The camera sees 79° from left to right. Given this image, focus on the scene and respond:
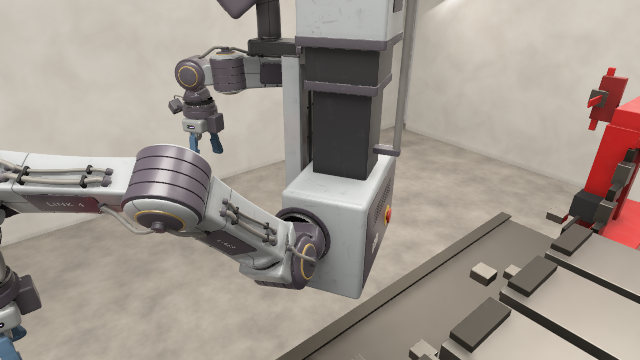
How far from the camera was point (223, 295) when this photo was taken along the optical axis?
2.530 meters

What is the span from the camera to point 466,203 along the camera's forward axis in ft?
11.860

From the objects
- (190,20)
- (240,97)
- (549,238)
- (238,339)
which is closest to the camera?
(549,238)

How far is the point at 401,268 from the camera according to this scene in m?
2.783

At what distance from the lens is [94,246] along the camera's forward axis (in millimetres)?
2989

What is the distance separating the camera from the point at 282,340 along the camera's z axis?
7.267ft

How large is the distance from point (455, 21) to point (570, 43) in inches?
49.27

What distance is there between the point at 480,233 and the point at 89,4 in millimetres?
3001

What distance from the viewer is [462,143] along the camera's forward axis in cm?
481.5

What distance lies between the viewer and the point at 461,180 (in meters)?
4.038

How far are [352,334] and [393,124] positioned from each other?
14.990 feet

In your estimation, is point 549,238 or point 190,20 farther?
point 190,20

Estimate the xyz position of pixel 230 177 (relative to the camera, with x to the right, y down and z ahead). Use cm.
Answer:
(-93.6, -2.6, 406.3)

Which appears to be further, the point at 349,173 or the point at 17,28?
the point at 17,28

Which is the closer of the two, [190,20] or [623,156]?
[623,156]

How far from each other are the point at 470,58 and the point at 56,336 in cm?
451.9

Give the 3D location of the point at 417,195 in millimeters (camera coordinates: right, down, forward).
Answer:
(940, 149, 3745)

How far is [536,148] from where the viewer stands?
13.586 feet

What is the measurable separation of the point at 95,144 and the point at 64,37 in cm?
81.9

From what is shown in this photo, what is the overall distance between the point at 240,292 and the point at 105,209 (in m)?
2.255

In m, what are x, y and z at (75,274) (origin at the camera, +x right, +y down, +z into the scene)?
(-1.700, 0.657, 2.702)

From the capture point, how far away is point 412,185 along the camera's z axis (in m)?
3.931

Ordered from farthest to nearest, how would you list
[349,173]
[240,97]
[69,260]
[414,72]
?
[414,72]
[240,97]
[69,260]
[349,173]
